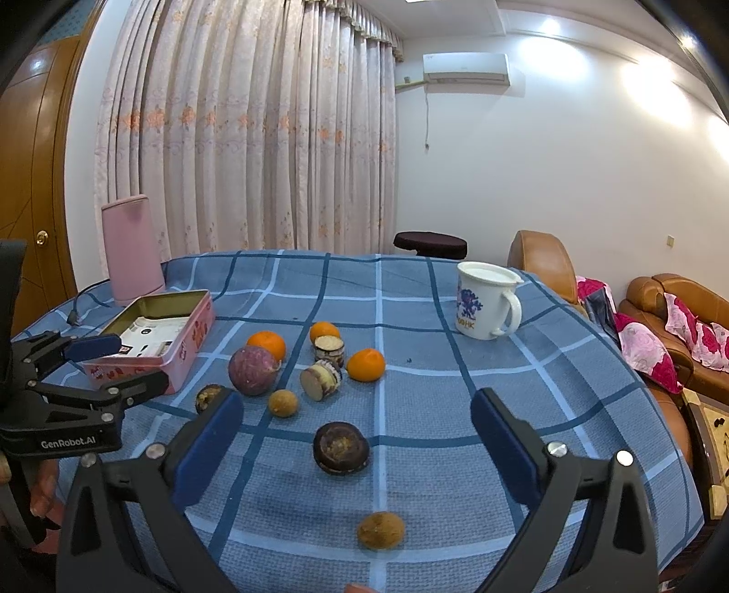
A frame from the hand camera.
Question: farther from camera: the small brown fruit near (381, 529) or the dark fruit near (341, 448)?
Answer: The dark fruit lies farther out.

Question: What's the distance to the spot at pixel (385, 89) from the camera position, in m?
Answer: It's 1.958m away.

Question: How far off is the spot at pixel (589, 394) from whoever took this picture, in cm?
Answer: 21.5cm, roughly.

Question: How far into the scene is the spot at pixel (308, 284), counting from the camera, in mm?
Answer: Its depth is about 531mm.

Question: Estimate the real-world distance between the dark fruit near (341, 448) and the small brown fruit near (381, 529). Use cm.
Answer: Roughly 7.0cm.

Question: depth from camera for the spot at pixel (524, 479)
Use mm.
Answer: It's 61mm away.

